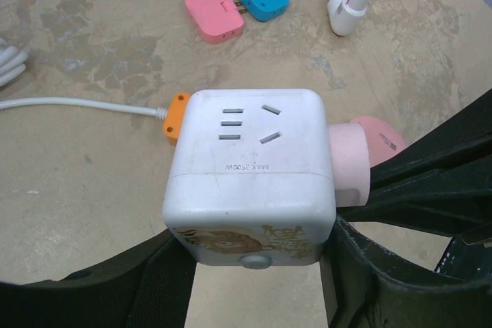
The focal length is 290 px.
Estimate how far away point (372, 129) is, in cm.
38.5
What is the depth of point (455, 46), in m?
0.467
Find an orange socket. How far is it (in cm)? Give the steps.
Position in the image: (173, 121)
Edge pixels: (167, 140), (181, 93)
Size in pixels = √((181 − 167)² + (140 − 93)²) = 49 px
True size ≈ 5.1 cm
Distance = focal length × true size ÷ size in pixels = 290 × 5.1 ÷ 49 = 30.2 cm
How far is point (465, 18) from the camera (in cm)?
49.1
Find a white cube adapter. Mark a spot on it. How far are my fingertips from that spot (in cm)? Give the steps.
Where the fingertips would meet: at (263, 214), depth ≈ 14.8 cm
White cube adapter: at (249, 206), depth ≈ 9.0 cm
Ahead = object depth − fingertip depth = 9.0 − 14.8 = -5.8 cm
Right of the fingertips ≈ -0.1 cm
Down from the fingertips ≈ -1.2 cm
Distance = √(ahead² + right² + down²) = √((-5.8)² + (-0.1)² + (-1.2)²) = 5.9 cm
